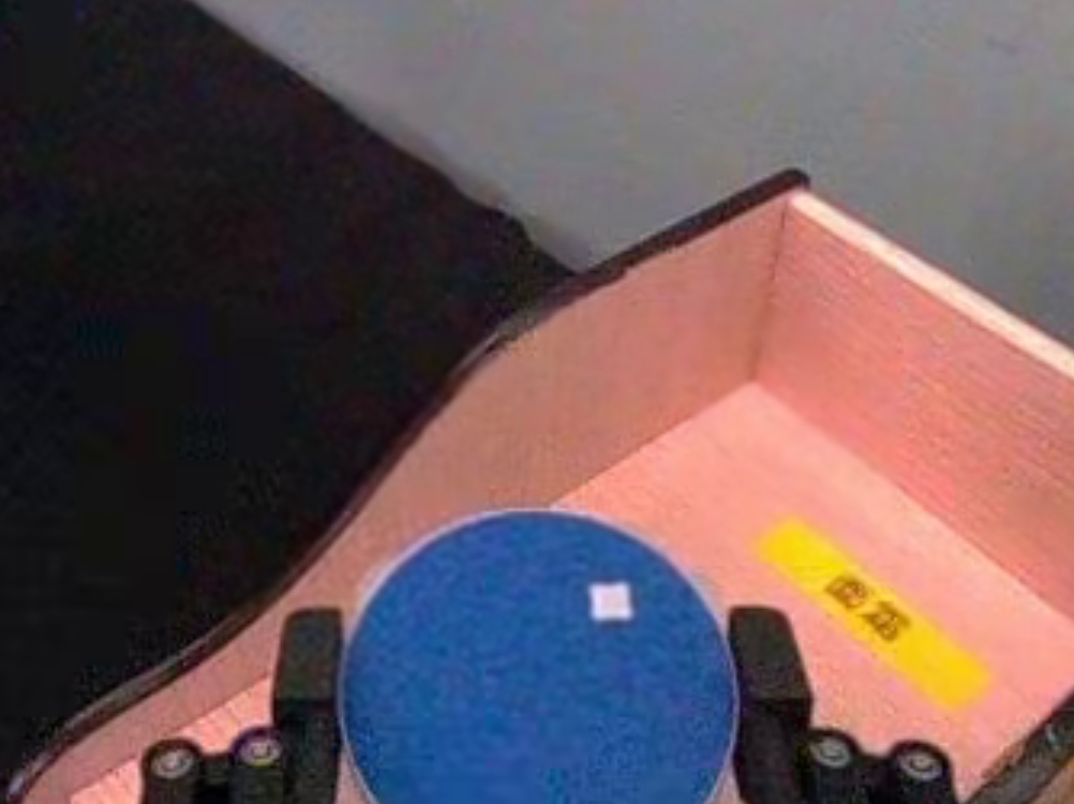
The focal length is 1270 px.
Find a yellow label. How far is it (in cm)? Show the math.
Location: (811, 561)
Endpoints: (771, 531), (976, 696)
Apparent size = √((976 − 771)² + (696 − 531)²) = 263 px
Real size ≈ 4.9 cm
Distance from the camera = focal length × real size / apparent size = 1270 × 4.9 / 263 = 23.7 cm
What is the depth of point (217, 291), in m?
0.457
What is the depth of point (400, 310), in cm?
44.9
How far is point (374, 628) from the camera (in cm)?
15.2
